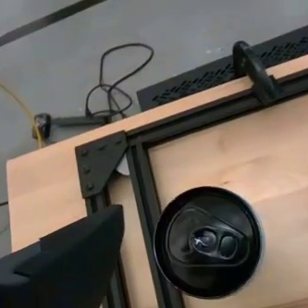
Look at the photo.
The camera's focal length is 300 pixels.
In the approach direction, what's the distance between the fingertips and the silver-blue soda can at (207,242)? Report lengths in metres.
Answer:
0.03
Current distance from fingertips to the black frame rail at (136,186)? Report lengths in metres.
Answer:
0.22
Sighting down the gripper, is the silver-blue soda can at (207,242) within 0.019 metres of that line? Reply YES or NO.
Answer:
NO
